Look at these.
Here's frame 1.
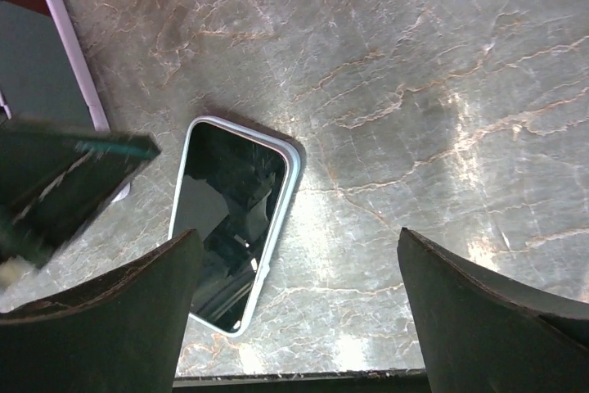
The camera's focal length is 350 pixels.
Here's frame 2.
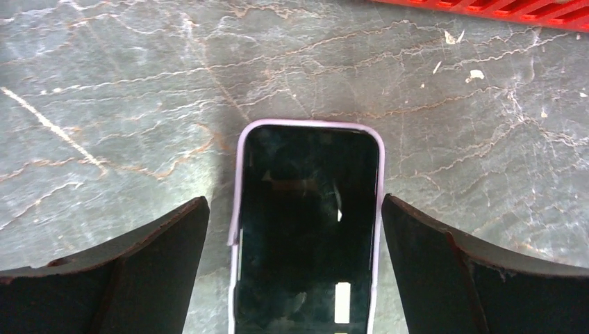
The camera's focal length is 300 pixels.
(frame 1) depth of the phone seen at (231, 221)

24.5 cm.

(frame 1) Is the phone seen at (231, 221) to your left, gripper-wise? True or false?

True

